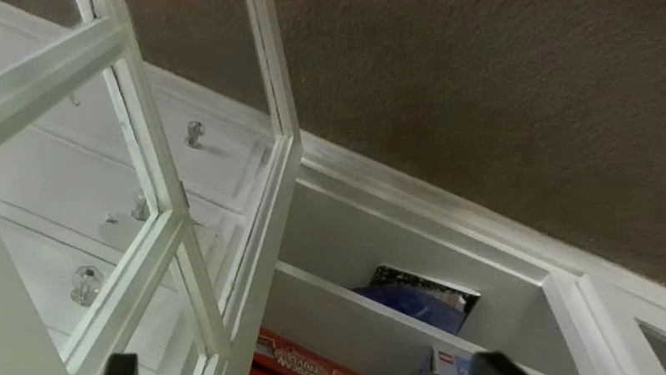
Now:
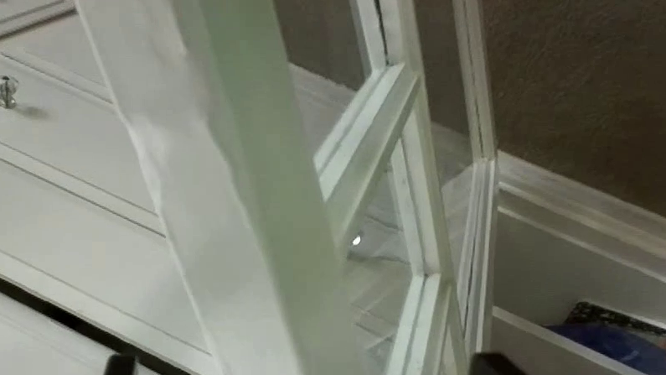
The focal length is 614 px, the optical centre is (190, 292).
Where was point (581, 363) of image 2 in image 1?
[363, 312]
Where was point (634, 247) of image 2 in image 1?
[417, 215]
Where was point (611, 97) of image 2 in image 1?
[392, 83]
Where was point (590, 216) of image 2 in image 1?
[382, 189]
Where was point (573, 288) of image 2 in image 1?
[372, 253]
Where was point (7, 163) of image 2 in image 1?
out of view
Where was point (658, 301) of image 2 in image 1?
[440, 262]
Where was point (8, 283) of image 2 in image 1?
out of view
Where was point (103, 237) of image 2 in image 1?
out of view
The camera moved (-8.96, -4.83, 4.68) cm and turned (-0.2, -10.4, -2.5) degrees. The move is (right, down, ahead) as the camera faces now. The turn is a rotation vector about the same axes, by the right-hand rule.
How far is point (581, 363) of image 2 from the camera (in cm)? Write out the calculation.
Same point in image 1: (363, 312)
Lens distortion: small
With the camera's turn undone = (363, 312) rotated by (0.2, 10.4, 2.5) degrees = (490, 322)
Parallax in x = 490 - 581 = -91 px
Pixels from centre = 490 - 190 = 300 px
Depth = (focal length · move right - pixels from centre · move ahead) / parallax = (614 · (-8.96) - 300 · 4.68) / (-91) = (-5501.44 - 1404) / (-91) = -6905.44 / (-91) = 75.9 cm
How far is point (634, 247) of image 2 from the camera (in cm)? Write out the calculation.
Same point in image 1: (417, 215)
Lens distortion: small
With the camera's turn undone = (417, 215) rotated by (0.2, 10.4, 2.5) degrees = (558, 219)
Parallax in x = 558 - 634 = -76 px
Pixels from centre = 558 - 190 = 368 px
Depth = (focal length · move right - pixels from centre · move ahead) / parallax = (614 · (-8.96) - 368 · 4.68) / (-76) = (-5501.44 - 1722.24) / (-76) = -7223.68 / (-76) = 95.0 cm
